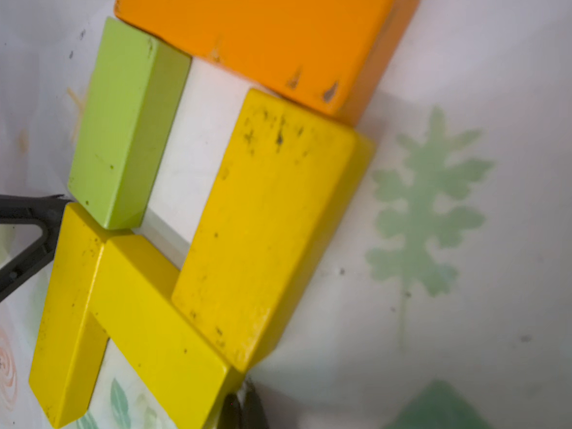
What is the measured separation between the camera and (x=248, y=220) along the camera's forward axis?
3.08 inches

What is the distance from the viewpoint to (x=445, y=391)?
0.074 metres

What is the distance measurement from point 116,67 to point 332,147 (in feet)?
0.256

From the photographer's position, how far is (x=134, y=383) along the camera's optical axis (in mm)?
124

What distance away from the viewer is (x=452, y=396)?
74 mm

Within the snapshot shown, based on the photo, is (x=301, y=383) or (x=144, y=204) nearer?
(x=301, y=383)

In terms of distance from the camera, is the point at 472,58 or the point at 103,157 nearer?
the point at 472,58

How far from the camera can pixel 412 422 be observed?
77mm

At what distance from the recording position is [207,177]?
0.331 feet

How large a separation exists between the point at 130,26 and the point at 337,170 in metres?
0.081

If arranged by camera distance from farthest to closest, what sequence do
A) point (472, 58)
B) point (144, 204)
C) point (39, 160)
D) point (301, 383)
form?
point (39, 160), point (144, 204), point (301, 383), point (472, 58)

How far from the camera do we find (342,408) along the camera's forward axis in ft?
0.278

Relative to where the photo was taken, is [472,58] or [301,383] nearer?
[472,58]

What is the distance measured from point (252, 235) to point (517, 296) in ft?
0.174

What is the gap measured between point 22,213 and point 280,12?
0.129 metres

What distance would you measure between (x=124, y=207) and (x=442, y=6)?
0.102m

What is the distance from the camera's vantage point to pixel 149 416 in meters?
0.121

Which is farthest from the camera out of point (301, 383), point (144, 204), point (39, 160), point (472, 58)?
point (39, 160)

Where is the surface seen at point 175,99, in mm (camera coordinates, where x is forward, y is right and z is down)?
(103, -37, -35)

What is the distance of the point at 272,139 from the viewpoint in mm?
74

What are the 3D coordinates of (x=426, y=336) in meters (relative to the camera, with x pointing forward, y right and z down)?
(0.075, 0.030, 0.025)

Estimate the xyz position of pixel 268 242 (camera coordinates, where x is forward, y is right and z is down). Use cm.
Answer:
(7.6, -0.5, 0.6)

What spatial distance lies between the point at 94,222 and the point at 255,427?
87mm
